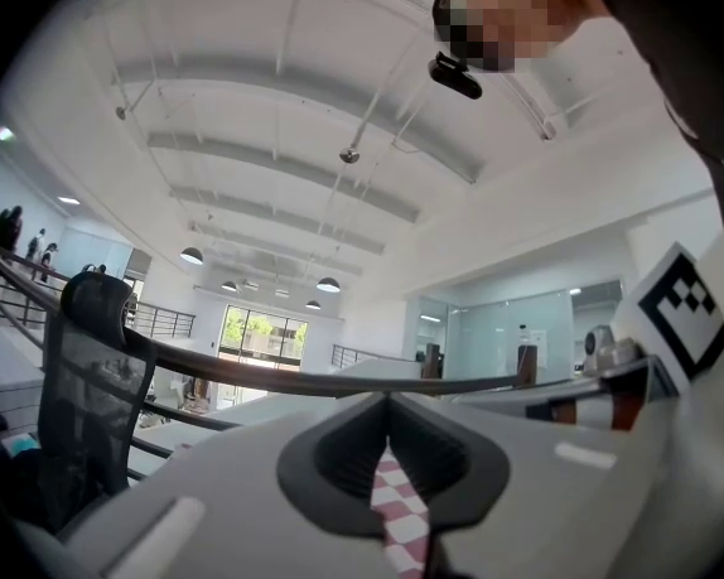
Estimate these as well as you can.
What's the difference between how far the spot at pixel (512, 152) is and how far the spot at pixel (327, 392) is from the camera?
1.07m
Find the white ceiling. Give the pixel, then the depth in metres.
(290, 129), 2.16m
Quick one: depth of the spot at pixel (293, 183)?
3.09m
